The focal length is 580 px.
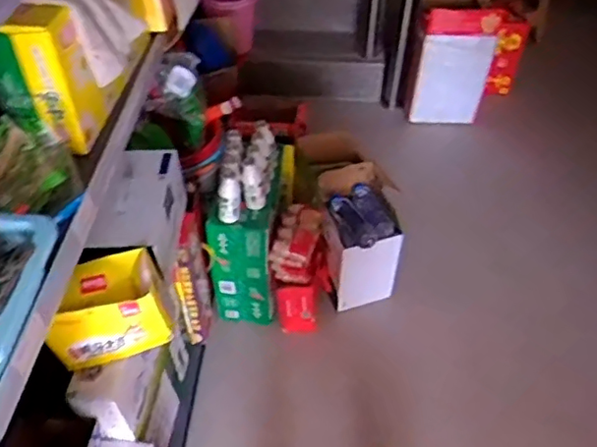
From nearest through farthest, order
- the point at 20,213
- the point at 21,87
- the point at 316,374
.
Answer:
the point at 20,213
the point at 21,87
the point at 316,374

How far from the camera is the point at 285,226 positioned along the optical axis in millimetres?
1507

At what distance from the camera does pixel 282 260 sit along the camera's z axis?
58.36 inches

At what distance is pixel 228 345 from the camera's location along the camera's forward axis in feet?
5.534

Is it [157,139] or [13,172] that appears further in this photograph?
[157,139]

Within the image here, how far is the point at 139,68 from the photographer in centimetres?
105.3

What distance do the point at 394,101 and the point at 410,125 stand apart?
7.15 inches

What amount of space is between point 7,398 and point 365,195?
1189 millimetres

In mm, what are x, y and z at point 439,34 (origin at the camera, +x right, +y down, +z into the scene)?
(521, -701, 2194)

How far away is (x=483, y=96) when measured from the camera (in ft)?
8.402

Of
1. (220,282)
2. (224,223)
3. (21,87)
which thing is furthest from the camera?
(220,282)

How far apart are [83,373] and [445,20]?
1803mm

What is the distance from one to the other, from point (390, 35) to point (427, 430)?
66.89 inches

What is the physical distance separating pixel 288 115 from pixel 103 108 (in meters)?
1.002

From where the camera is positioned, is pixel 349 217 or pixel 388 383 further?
pixel 388 383

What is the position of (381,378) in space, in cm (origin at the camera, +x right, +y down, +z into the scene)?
(28.5, 53.8, 203.6)

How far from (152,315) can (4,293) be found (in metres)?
0.407

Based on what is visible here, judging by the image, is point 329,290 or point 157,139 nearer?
point 157,139

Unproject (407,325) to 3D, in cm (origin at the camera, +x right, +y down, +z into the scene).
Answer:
(37.9, 35.6, 204.8)

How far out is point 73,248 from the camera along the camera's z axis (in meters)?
0.745

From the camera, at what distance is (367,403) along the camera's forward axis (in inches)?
78.32

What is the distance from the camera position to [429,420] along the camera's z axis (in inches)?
86.42

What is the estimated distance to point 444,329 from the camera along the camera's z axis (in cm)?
214.2
